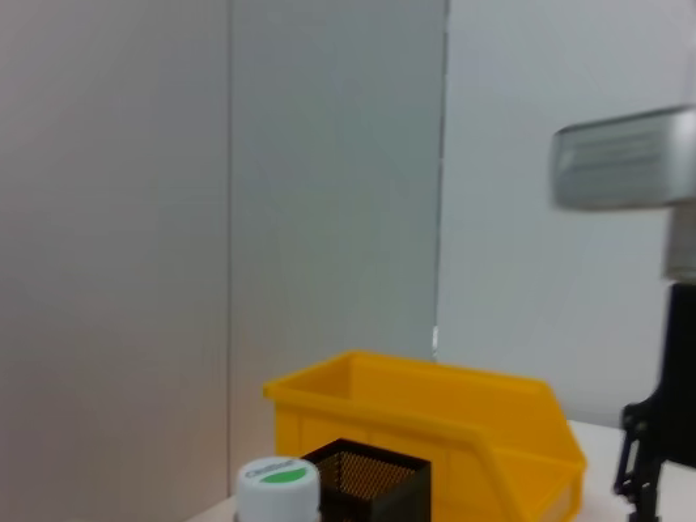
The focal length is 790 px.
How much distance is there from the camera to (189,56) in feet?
2.02

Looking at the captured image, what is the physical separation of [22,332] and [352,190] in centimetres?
40.4

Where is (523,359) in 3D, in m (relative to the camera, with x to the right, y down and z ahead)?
(0.213, 0.119, 0.981)

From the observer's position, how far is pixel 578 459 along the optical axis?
25.12 inches

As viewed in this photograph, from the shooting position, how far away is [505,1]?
3.107 feet

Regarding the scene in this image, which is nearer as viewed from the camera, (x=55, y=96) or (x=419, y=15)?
(x=55, y=96)

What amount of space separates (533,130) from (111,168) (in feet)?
1.81

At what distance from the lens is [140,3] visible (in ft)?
1.87

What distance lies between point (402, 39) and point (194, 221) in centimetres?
38.5

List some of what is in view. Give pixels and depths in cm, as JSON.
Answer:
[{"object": "trash can", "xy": [431, 431], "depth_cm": 55.5}]

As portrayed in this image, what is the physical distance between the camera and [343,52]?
798 millimetres

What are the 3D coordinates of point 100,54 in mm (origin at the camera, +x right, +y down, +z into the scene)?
(-171, -143, 545)

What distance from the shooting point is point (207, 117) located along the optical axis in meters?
0.64

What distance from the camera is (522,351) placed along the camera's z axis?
981 millimetres

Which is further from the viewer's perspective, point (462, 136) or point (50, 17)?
point (462, 136)

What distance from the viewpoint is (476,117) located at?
0.98 m

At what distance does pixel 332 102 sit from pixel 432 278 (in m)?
0.31

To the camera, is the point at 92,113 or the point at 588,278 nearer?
the point at 92,113
